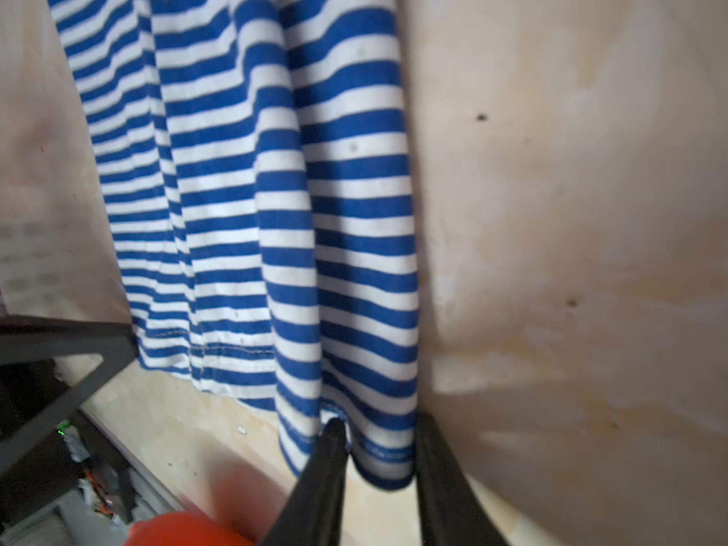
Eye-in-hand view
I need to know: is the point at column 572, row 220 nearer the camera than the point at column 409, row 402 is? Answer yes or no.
Yes
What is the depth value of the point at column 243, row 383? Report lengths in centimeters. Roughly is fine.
13 centimetres
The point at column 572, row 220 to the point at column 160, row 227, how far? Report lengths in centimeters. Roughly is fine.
16 centimetres
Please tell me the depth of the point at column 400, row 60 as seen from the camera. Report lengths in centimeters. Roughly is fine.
8 centimetres
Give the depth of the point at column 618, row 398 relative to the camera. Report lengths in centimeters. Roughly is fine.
7 centimetres
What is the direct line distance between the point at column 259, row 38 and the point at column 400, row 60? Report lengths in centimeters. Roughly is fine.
3 centimetres
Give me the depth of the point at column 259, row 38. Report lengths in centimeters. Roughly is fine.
7 centimetres
